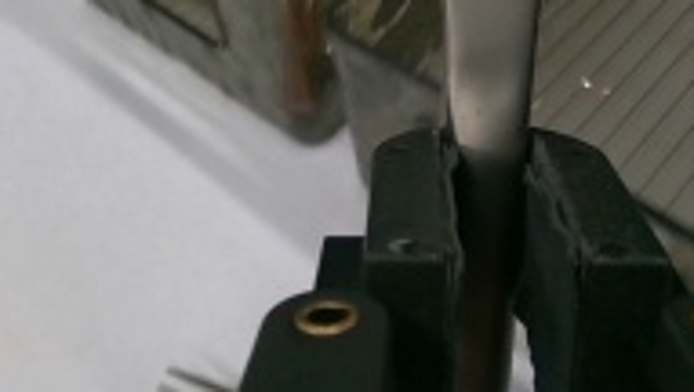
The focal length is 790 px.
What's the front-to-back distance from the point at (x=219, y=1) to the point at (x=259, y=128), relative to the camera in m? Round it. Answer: about 0.04 m
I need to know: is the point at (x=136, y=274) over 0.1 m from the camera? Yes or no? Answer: yes
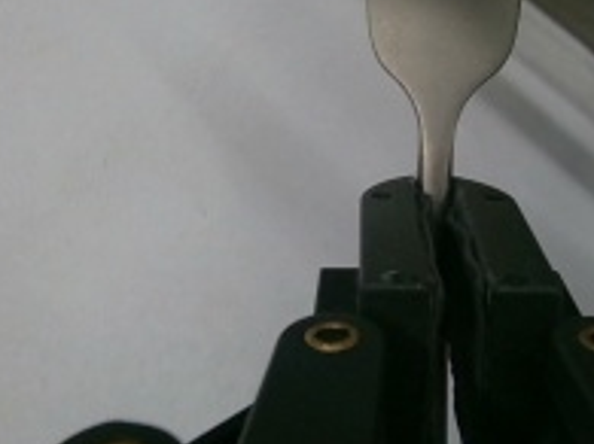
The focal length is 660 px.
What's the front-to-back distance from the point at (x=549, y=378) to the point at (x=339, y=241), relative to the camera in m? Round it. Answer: about 0.09 m
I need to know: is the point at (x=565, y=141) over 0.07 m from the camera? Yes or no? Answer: yes
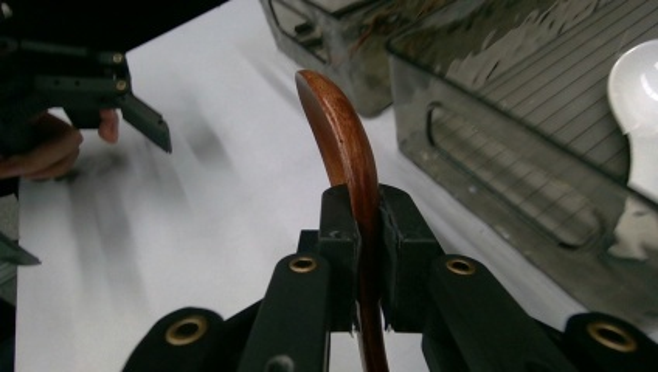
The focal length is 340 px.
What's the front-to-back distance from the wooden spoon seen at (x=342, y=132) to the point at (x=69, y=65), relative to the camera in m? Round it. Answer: about 0.12 m
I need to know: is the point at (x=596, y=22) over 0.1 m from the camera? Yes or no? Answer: yes
